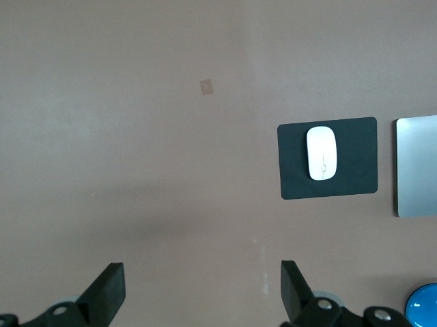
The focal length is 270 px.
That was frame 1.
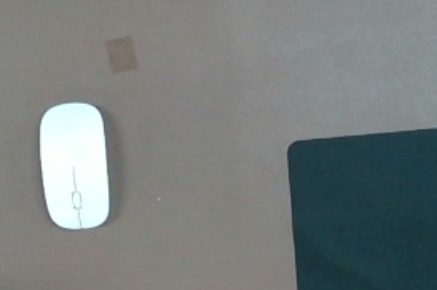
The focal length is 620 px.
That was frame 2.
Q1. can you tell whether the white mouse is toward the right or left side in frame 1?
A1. Right

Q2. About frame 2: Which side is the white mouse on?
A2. Left

